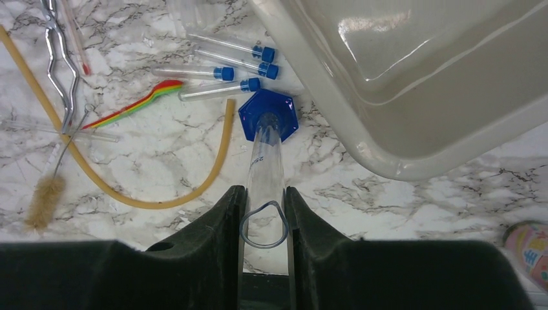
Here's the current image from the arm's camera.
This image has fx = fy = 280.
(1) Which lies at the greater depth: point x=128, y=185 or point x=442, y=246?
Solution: point x=128, y=185
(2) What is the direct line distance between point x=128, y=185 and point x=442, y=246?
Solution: approximately 36.3 cm
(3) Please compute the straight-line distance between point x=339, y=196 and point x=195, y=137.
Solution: approximately 16.6 cm
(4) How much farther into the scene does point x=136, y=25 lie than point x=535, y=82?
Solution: approximately 15.3 cm
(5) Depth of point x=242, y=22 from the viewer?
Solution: approximately 25.5 cm
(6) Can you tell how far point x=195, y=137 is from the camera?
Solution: approximately 30.1 cm
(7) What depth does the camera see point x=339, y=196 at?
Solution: approximately 29.6 cm
